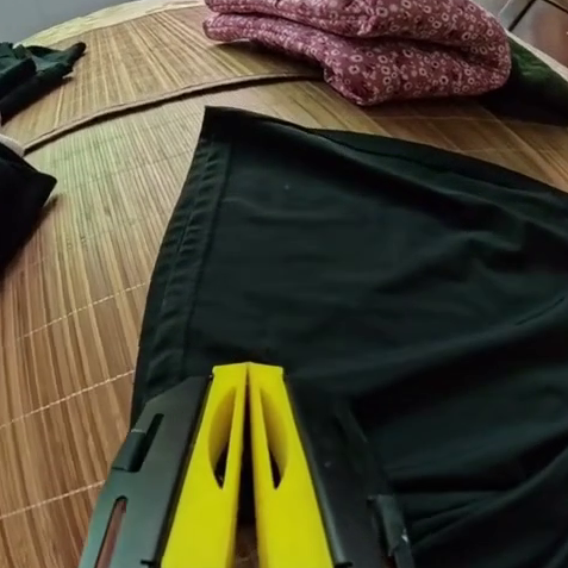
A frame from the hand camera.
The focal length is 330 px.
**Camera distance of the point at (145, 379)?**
~6.3 in

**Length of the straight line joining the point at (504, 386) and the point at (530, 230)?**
~6.0 in

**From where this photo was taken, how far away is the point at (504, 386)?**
~6.6 in

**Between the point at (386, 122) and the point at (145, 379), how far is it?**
~13.3 in

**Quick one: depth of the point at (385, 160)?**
~11.2 in

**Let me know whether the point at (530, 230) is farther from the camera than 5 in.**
yes

